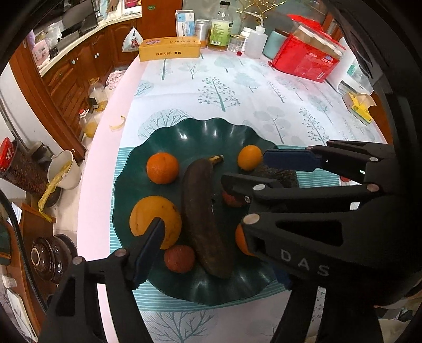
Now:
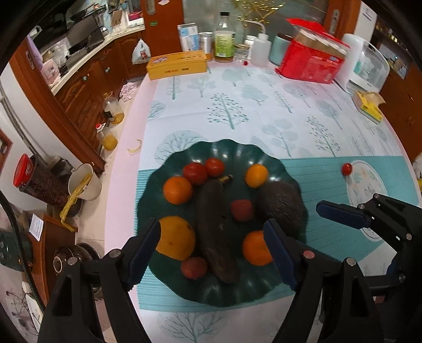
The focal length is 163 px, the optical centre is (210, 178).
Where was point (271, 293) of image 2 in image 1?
[267, 289]
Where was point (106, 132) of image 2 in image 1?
[89, 118]
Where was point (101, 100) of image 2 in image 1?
[87, 85]
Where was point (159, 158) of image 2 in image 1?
[142, 135]
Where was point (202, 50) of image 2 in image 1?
[197, 36]
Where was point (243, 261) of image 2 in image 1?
[235, 251]
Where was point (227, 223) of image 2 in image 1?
[217, 208]
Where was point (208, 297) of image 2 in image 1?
[196, 294]
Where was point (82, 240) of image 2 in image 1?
[60, 231]
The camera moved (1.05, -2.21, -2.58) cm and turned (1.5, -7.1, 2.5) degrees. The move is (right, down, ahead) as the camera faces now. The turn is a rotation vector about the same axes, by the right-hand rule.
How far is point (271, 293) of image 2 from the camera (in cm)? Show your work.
Match in image 1: (267, 289)
Lens distortion: too large to triangulate
Depth by eye ≈ 17.5 cm
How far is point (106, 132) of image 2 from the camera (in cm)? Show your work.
Match in image 1: (89, 118)
Lens distortion: too large to triangulate
Depth by eye ≈ 110.8 cm
